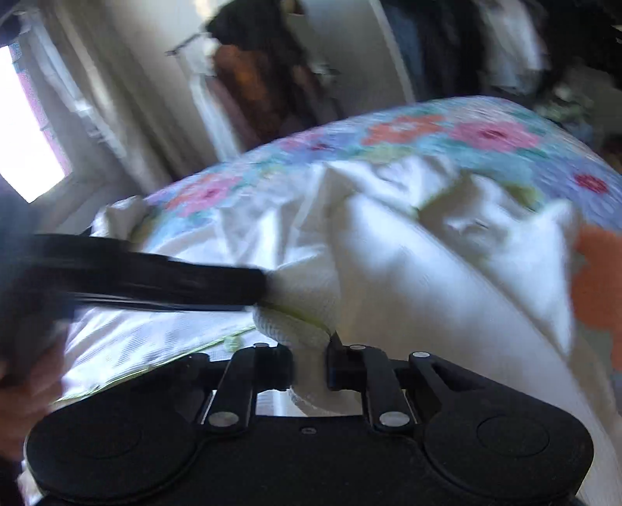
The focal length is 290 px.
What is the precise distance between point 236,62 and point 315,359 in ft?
3.687

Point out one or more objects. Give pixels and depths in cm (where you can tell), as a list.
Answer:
- bright window [27,136]
- rack [253,78]: 87.5 cm
- bedspread [486,136]: 35.1 cm

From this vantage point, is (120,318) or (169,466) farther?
(120,318)

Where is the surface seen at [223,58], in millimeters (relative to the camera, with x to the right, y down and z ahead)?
(-317, -794, 843)

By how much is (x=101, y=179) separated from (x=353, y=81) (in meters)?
1.359

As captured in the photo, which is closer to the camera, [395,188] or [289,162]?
[395,188]

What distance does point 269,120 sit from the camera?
97.9cm

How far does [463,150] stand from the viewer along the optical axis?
1.108 feet

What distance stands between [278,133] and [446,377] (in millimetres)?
1111

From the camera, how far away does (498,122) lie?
0.381 m

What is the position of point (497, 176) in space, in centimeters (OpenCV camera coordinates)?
(21.2, -10.6, 26.3)

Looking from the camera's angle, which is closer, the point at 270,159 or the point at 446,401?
the point at 446,401

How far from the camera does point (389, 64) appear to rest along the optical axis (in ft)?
3.095

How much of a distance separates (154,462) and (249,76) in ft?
3.721

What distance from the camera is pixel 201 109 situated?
938mm

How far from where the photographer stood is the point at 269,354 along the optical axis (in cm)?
9.6

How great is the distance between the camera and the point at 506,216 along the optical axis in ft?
0.653

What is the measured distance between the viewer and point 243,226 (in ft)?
1.252
